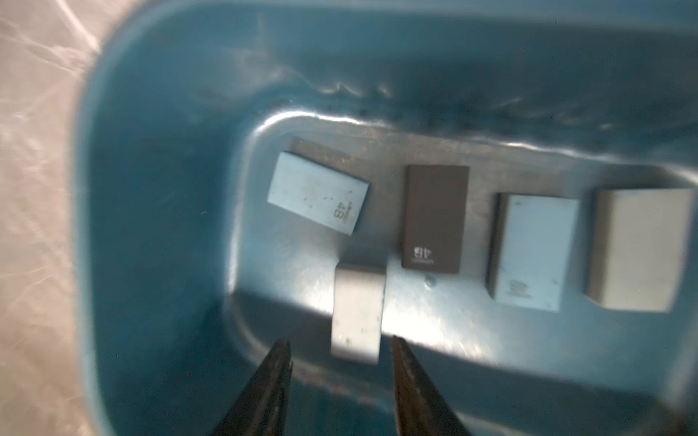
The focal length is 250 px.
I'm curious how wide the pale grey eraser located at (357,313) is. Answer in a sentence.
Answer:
It measures about 1.0 inches.
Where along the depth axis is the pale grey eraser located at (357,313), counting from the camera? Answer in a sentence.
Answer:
The pale grey eraser located at (357,313) sits about 4.7 inches away.
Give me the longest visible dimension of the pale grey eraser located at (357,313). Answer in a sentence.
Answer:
It's about 1.8 inches long.
